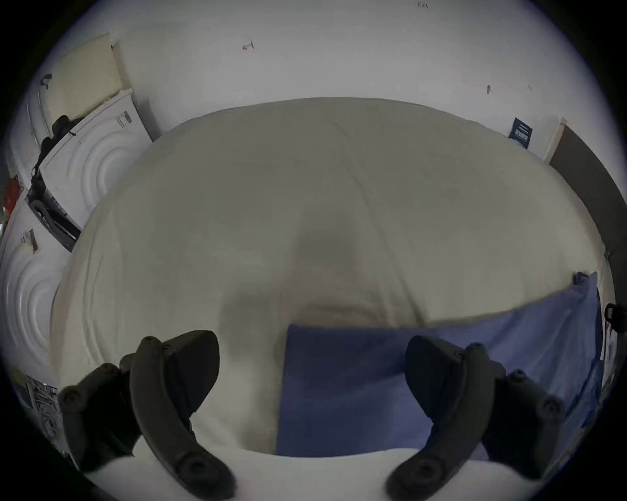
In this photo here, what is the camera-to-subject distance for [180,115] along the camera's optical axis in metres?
0.593

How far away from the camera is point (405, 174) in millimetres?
203

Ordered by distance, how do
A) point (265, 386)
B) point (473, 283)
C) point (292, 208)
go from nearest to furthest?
point (265, 386) < point (473, 283) < point (292, 208)

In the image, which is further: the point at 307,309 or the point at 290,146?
the point at 290,146

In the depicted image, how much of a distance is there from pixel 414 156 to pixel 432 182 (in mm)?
68

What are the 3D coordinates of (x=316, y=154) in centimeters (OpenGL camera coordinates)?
(0.3, 13.7, -24.1)

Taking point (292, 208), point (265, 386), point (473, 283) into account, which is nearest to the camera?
point (265, 386)

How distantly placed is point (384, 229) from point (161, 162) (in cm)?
54.9

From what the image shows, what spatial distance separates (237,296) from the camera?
136 millimetres

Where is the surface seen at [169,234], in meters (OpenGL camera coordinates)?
(-0.179, 0.022, -0.185)

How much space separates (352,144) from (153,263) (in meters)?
0.318

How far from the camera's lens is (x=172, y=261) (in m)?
0.161

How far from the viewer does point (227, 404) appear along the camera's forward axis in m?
0.091

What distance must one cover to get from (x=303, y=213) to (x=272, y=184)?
0.066 meters

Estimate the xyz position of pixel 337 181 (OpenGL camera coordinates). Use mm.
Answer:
(26, 79, -200)

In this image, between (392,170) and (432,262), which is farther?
(392,170)

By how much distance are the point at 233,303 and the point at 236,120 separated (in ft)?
1.782

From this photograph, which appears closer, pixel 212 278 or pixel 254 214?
pixel 212 278

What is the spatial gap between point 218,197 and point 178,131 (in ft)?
2.239

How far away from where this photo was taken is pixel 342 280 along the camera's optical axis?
13.6cm

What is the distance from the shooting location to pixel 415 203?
0.174 metres

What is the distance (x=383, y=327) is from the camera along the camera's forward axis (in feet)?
0.372

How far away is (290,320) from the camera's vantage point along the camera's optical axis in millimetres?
123
